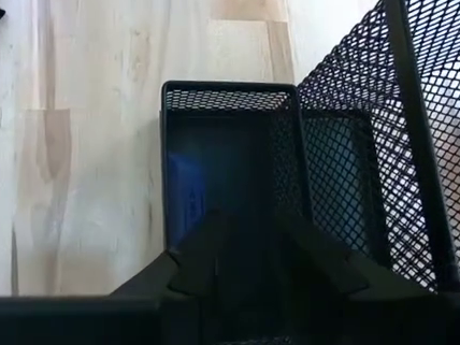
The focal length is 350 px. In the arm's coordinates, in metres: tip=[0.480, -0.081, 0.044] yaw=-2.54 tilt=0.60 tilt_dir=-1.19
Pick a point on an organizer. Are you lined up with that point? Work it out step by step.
Organizer: pixel (233, 147)
Spot straight below the gripper: (229, 229)
Error right in the image ≈ 0.002 m
Error up in the image ≈ 0.036 m
Image right, in the arm's axes = (cos(yaw), sin(yaw)) = (cos(-2.54), sin(-2.54)) = (-0.824, -0.566)
Image up, in the arm's axes = (-sin(yaw), cos(yaw)) = (0.566, -0.824)
Move = error right × image right + error up × image up = 0.002 × (-0.824, -0.566) + 0.036 × (0.566, -0.824) = (0.019, -0.031) m
Target = tip + move = (0.480, -0.081) + (0.019, -0.031) = (0.499, -0.112) m
Distance to move = √(0.019² + (-0.031)²) = 0.036 m
Lined up (within 0.02 m)? 0.036 ≥ 0.02, so no
